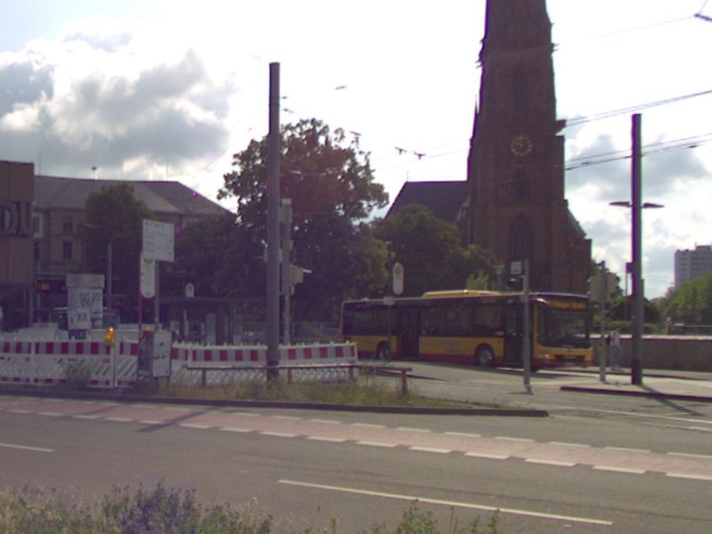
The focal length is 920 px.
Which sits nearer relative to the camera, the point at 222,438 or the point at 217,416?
the point at 222,438

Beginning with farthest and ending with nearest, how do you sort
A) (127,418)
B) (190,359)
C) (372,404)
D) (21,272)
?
(21,272)
(190,359)
(372,404)
(127,418)

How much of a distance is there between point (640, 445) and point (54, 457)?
7.82 metres

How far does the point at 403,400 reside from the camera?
58.7ft

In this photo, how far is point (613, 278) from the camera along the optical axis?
98.3 feet

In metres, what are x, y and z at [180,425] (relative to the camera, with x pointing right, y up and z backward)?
(-2.54, -2.26, -13.21)

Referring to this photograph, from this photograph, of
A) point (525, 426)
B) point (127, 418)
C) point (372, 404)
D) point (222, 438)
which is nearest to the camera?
point (222, 438)

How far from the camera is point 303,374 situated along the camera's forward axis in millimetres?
22567

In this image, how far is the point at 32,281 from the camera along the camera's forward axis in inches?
1313

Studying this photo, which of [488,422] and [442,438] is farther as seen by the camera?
[488,422]

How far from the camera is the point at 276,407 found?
16152 millimetres

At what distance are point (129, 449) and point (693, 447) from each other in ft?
23.9

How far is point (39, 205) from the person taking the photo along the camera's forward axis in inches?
1339

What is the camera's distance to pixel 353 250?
8160 cm

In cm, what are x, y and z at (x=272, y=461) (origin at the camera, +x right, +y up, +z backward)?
(-94, -213, -1036)

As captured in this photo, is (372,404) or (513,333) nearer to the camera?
(372,404)

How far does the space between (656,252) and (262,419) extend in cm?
1566

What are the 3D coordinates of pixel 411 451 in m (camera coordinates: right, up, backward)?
(0.63, -2.17, -11.50)

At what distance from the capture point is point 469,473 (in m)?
10.1

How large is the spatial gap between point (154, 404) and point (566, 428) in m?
6.87

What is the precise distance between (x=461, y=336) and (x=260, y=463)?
89.5 ft

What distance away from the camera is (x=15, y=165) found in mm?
33209

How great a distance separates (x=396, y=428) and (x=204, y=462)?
14.5 feet
